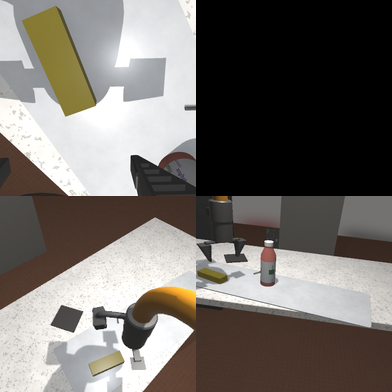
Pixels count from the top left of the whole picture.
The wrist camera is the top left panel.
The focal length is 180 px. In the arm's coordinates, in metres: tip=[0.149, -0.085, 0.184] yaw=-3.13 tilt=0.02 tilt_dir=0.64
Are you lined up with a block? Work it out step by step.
Block: pixel (60, 60)
Going straight down, the gripper lands at: (82, 116)
Offset right in the image ~ -0.018 m
Offset up in the image ~ 0.071 m
Image right, in the arm's axes = (cos(yaw), sin(yaw)) = (cos(-3.13), sin(-3.13)) = (-1.000, -0.012)
Image up, in the arm's axes = (-sin(yaw), cos(yaw)) = (0.012, -1.000)
Move = offset right * image right + offset up * image up = -0.018 * (-1.000, -0.012) + 0.071 * (0.012, -1.000) = (0.019, -0.071) m
New position = tip + move = (0.149, -0.085) + (0.019, -0.071) = (0.168, -0.156) m
Distance to move = sqrt(0.019**2 + (-0.071)**2) = 0.073 m
Lined up (within 0.02 m)? 0.073 >= 0.02, so no
